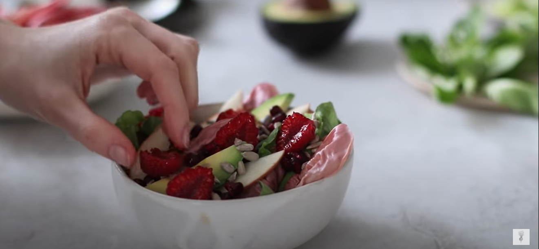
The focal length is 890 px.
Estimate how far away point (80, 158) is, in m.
0.70
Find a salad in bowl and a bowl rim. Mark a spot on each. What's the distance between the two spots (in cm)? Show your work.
Salad in bowl: pixel (240, 147), depth ≈ 54.3 cm
Bowl rim: pixel (235, 200), depth ≈ 50.3 cm
Difference across the image ≈ 2.9 cm
Depth difference = 54.3 − 50.3 = 4.0 cm
Total distance = √(difference across the image² + depth difference²) = √(2.9² + 4.0²) = 4.9 cm
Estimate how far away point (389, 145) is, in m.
0.72
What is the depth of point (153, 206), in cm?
51.6
